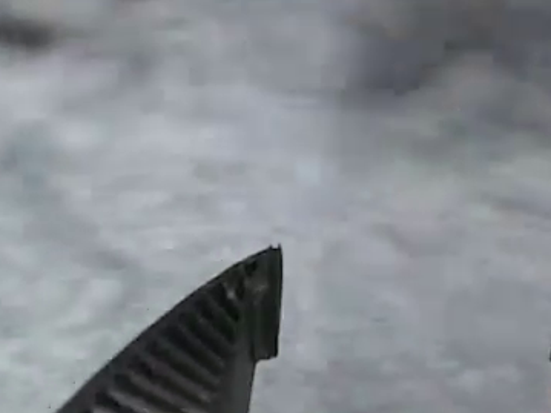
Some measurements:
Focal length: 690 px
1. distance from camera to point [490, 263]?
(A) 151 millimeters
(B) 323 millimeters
A
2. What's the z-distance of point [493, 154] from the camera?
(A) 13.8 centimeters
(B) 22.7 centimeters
A
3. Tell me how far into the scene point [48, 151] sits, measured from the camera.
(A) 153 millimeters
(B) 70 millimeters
A
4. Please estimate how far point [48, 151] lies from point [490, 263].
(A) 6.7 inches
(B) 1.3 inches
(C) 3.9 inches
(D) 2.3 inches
C
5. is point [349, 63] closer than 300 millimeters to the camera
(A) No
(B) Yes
B
